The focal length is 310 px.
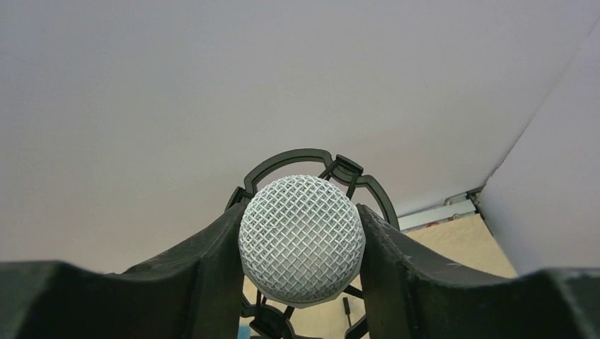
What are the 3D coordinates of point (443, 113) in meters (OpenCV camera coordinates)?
(0.143, -0.063, 0.317)

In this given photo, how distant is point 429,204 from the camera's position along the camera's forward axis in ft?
1.673

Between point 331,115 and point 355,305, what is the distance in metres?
0.291

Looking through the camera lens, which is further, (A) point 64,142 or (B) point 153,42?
(A) point 64,142

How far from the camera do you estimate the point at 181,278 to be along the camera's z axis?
65mm

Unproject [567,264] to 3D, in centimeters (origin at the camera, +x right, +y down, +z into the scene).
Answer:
(31.3, 10.9, 36.3)

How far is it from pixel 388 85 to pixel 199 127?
0.168 meters

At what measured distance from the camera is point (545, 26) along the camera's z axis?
0.825 feet

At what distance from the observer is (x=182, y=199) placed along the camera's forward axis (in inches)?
13.69

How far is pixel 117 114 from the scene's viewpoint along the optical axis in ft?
0.766

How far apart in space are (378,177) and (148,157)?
10.59 inches

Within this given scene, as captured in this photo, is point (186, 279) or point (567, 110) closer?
point (186, 279)

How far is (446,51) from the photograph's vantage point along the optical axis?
25.0cm

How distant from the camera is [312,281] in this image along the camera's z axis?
99 mm

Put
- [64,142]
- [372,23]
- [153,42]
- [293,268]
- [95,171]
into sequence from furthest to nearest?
[95,171] → [64,142] → [372,23] → [153,42] → [293,268]

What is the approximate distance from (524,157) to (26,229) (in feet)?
1.955

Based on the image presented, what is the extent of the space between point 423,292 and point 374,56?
214mm

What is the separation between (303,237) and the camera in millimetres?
101

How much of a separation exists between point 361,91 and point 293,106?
6.1 centimetres

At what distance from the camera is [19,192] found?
283 mm

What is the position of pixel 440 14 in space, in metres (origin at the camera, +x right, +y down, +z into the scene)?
(0.098, -0.116, 0.221)

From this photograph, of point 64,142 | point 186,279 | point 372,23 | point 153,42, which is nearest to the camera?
point 186,279

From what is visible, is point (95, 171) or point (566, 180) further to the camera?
point (566, 180)
